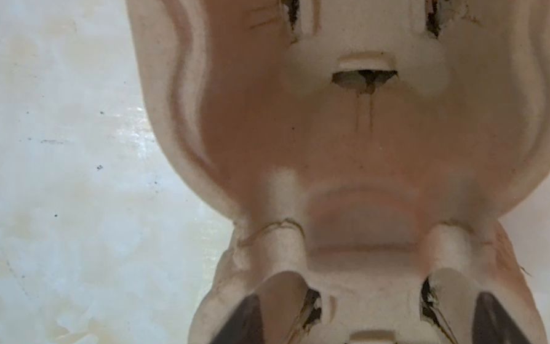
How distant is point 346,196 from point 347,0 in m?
0.06

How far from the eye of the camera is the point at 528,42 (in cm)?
8.1

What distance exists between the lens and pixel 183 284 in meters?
0.24

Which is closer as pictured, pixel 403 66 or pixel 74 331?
pixel 403 66

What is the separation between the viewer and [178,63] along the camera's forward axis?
0.10 m

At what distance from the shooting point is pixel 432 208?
0.11 m

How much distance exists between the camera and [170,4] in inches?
3.77

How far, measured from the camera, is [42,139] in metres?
0.22

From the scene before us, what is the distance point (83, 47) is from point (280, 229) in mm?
131

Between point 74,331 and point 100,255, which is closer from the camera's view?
point 100,255

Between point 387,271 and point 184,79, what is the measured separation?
0.229 ft

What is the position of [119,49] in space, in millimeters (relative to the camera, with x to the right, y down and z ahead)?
(-65, -51, 191)

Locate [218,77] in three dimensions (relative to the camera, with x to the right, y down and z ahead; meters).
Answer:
(-0.014, -0.023, 0.107)

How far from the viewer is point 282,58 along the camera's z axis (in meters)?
0.13

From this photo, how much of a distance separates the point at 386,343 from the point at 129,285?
0.14m

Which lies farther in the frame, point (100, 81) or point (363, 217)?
point (100, 81)

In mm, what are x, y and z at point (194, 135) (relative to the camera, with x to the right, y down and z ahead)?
(-19, -9, 111)

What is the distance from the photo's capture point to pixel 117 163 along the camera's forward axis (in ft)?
0.71

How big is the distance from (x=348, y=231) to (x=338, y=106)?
3.6 cm

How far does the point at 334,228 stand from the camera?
113mm

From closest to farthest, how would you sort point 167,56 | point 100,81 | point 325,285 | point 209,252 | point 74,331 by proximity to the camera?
1. point 167,56
2. point 325,285
3. point 100,81
4. point 209,252
5. point 74,331

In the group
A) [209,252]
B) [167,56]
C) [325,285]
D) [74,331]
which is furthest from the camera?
[74,331]
